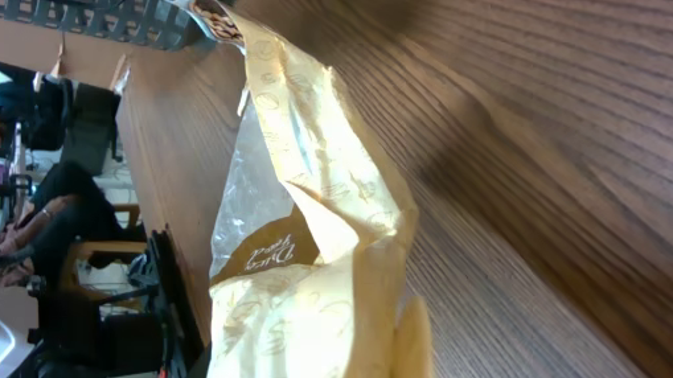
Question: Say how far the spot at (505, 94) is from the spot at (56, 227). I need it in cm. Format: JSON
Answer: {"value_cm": 197.4}

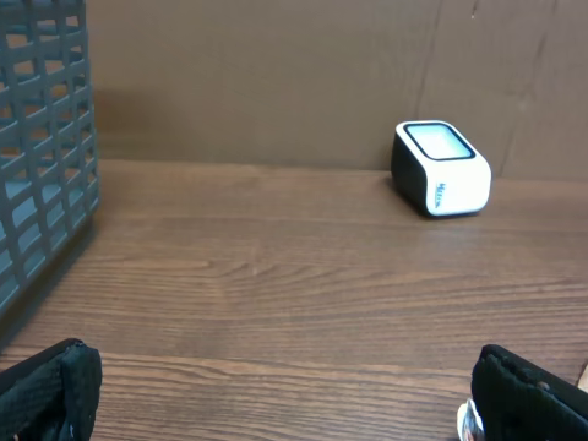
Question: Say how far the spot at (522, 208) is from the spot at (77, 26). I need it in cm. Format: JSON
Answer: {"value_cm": 54.8}

